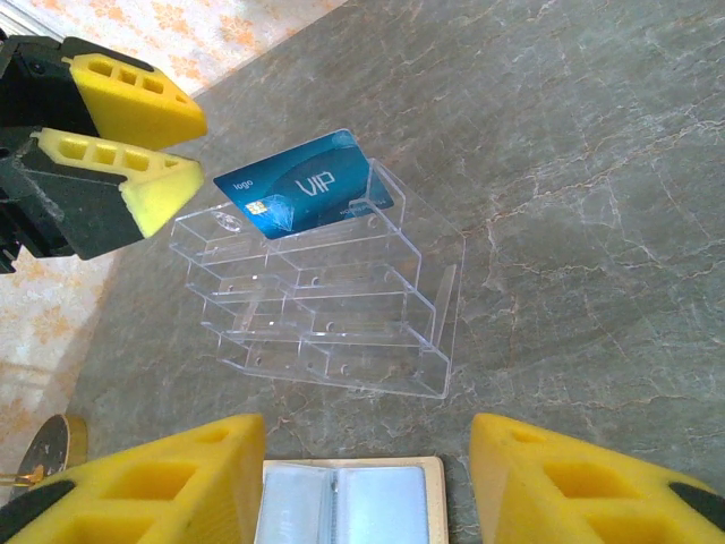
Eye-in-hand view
1. How far sideways, vertically and forward or back is the blue VIP credit card from the tool tip in inches?
left: 1.4 in, up: 0.2 in, forward: 6.5 in
